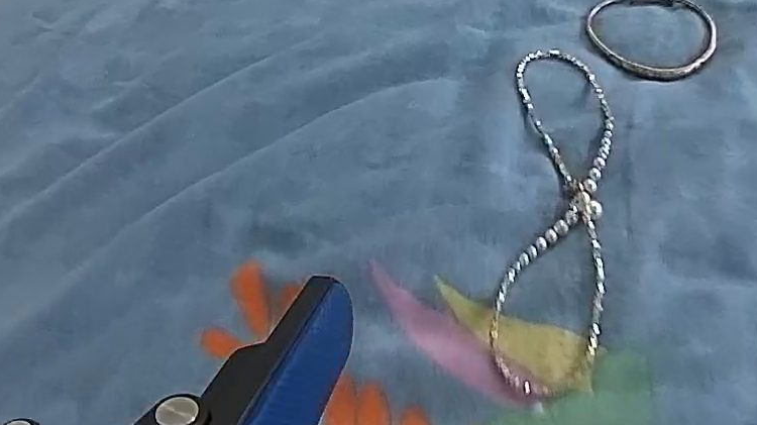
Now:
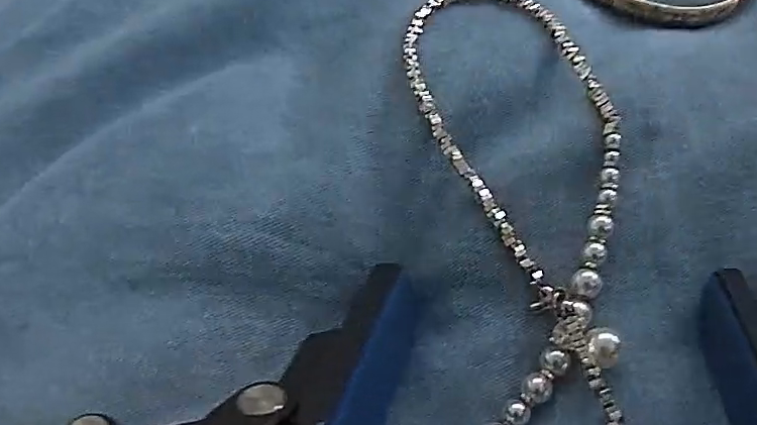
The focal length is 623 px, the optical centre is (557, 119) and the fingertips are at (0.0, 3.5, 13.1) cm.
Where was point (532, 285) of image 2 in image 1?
[565, 181]
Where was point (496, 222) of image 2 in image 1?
[552, 152]
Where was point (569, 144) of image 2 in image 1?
[590, 126]
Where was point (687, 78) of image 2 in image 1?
[655, 103]
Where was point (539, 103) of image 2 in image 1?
[577, 106]
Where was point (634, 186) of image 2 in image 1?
[618, 148]
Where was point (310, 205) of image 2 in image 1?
[467, 138]
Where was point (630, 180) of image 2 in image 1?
[616, 145]
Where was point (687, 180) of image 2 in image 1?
[645, 148]
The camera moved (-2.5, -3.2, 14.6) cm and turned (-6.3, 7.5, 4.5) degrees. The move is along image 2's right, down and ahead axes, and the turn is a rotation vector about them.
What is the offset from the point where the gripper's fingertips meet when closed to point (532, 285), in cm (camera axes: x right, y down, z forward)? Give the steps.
In image 1: (565, 181)
Lens distortion: small
Without the rotation = (565, 181) rotated by (6.3, -7.5, -4.5) degrees = (485, 115)
Parallax in y = 115 − 285 = -170 px
Pixels from centre = 115 − 119 = -4 px
Depth = (focal length × move down − pixels from centre × move ahead) / parallax = (623 × (-3.2) − (-4) × 14.6) / (-170) = (-1993.6 − (-58.4)) / (-170) = -1935.2 / (-170) = 11.4 cm
Right of the camera = (x − centre x) × depth / focal length = (532 − 557) × 11.4 / 623 = -0.5 cm
Down from the camera = (y − centre y) × depth / focal length = (285 − 119) × 11.4 / 623 = 3.0 cm
From the fingertips = (right, down, depth) − fingertips = (-0.5, 3.0, 11.4) − (0.0, 3.5, 13.1) = (-0.5, -0.5, -1.7) cm
Between the fingers? yes
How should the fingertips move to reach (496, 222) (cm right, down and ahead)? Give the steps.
In image 1: (552, 152)
Lens distortion: small
Without the rotation = (552, 152) rotated by (6.3, -7.5, -4.5) degrees = (470, 87)
Parallax in y = 87 − 222 = -135 px
Pixels from centre = 87 − 119 = -32 px
Depth = (focal length × move down − pixels from centre × move ahead) / parallax = (623 × (-3.2) − (-32) × 14.6) / (-135) = (-1993.6 − (-467.2)) / (-135) = -1526.4 / (-135) = 11.3 cm
Right of the camera = (x − centre x) × depth / focal length = (496 − 557) × 11.3 / 623 = -1.1 cm
Down from the camera = (y − centre y) × depth / focal length = (222 − 119) × 11.3 / 623 = 1.9 cm
From the fingertips = (right, down, depth) − fingertips = (-1.1, 1.9, 11.3) − (0.0, 3.5, 13.1) = (-1.1, -1.6, -1.8) cm
Between the fingers? no
